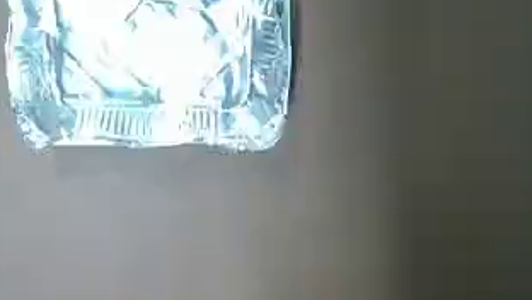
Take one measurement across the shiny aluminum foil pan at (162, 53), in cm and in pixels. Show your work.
Real size ~ 23.0 cm
Opposite edges: (8, 55), (289, 47)
Size in pixels = sqrt((289 - 8)**2 + (55 - 47)**2) = 281 px
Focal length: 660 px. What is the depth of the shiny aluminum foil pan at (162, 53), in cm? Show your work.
Depth = focal length * real size / size in pixels = 660 * 23.0 / 281 = 54.0 cm
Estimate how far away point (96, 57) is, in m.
0.56
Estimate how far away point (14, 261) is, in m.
0.63
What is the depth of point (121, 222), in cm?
61.1
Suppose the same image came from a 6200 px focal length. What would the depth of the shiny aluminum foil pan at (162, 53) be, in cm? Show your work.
Depth = focal length * real size / size in pixels = 6200 * 23.0 / 281 = 507.5 cm
